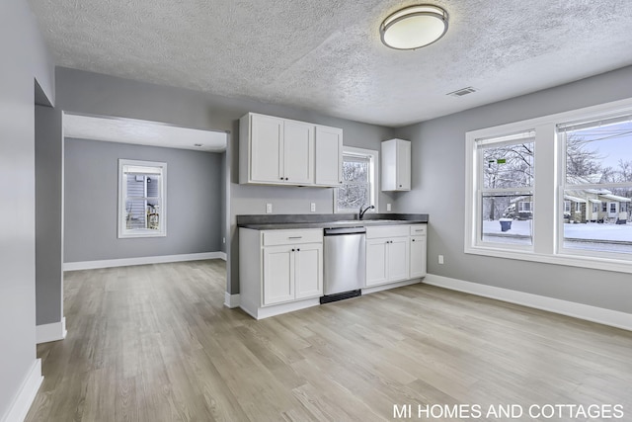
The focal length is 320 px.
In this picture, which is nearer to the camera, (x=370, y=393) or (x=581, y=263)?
(x=370, y=393)

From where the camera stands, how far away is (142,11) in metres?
2.14

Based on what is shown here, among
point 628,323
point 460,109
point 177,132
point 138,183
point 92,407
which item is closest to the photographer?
point 92,407

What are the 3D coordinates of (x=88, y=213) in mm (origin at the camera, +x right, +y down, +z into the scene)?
(-4372, 57, 6078)

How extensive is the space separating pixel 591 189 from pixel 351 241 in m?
2.60

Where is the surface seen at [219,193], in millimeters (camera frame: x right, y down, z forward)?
(-2269, -419, 7457)

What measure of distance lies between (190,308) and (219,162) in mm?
4448

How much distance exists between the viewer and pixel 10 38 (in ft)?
5.65

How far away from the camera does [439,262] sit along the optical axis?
4711 millimetres

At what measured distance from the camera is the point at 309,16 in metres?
2.19

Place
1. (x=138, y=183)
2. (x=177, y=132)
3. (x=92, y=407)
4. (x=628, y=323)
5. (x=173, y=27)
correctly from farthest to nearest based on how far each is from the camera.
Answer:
(x=138, y=183)
(x=177, y=132)
(x=628, y=323)
(x=173, y=27)
(x=92, y=407)

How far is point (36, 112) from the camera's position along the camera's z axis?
2.82m

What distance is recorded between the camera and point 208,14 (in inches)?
85.8

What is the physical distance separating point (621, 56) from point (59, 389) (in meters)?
5.07

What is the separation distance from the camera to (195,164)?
23.4 ft

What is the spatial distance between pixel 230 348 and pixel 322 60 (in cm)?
263

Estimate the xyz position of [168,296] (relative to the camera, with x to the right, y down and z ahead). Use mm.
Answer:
(-1945, 1132, 4168)

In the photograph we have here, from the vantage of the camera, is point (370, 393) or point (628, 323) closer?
point (370, 393)

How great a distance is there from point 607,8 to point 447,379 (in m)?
2.69

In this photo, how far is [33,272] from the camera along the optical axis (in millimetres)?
2068

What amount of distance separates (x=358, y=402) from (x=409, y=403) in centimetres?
30

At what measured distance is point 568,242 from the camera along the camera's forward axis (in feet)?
11.4
